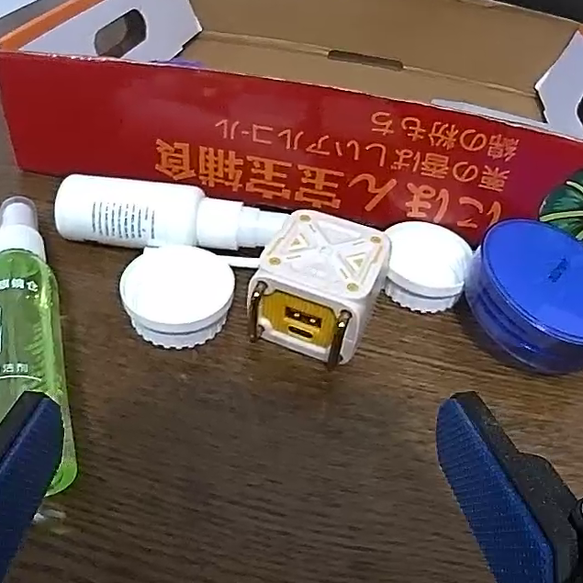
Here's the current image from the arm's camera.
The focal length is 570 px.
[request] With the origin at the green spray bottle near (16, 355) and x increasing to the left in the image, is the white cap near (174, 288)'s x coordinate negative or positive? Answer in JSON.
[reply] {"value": "negative"}
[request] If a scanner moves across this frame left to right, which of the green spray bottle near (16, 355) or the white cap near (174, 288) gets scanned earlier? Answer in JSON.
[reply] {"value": "the green spray bottle"}
